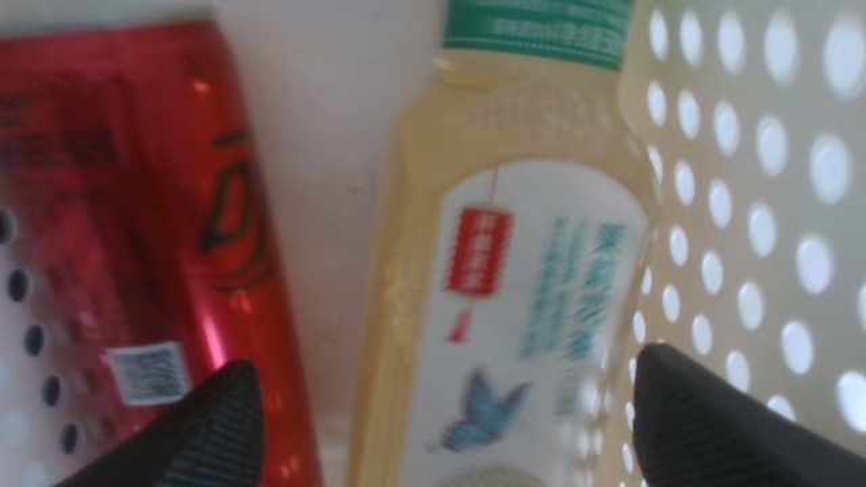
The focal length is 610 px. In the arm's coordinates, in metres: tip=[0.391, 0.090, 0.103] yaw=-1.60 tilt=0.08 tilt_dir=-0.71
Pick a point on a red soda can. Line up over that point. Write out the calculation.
Red soda can: pixel (133, 194)
Spot straight below the gripper: (440, 316)
Error right in the image ≈ -0.079 m
Error up in the image ≈ 0.031 m
Image right, in the arm's axes = (cos(yaw), sin(yaw)) = (cos(-1.60), sin(-1.60)) = (-0.029, -1.000)
Image up, in the arm's axes = (-sin(yaw), cos(yaw)) = (1.000, -0.029)
Move = error right × image right + error up × image up = -0.079 × (-0.029, -1.000) + 0.031 × (1.000, -0.029) = (0.033, 0.078) m
Goal = tip + move = (0.391, 0.090) + (0.033, 0.078) = (0.424, 0.168) m
Length of the move = √(0.033² + 0.078²) = 0.085 m
Lined up to begin with (within 0.02 m)? 0.085 ≥ 0.02, so no
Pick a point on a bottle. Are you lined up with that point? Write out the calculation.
Bottle: pixel (518, 204)
Spot straight below the gripper: (440, 316)
Error right in the image ≈ 0.020 m
Error up in the image ≈ 0.029 m
Image right, in the arm's axes = (cos(yaw), sin(yaw)) = (cos(-1.60), sin(-1.60)) = (-0.029, -1.000)
Image up, in the arm's axes = (-sin(yaw), cos(yaw)) = (1.000, -0.029)
Move = error right × image right + error up × image up = 0.020 × (-0.029, -1.000) + 0.029 × (1.000, -0.029) = (0.028, -0.021) m
Goal = tip + move = (0.391, 0.090) + (0.028, -0.021) = (0.419, 0.069) m
Length of the move = √(0.028² + (-0.021)²) = 0.035 m
Lined up (within 0.02 m)? 0.035 ≥ 0.02, so no
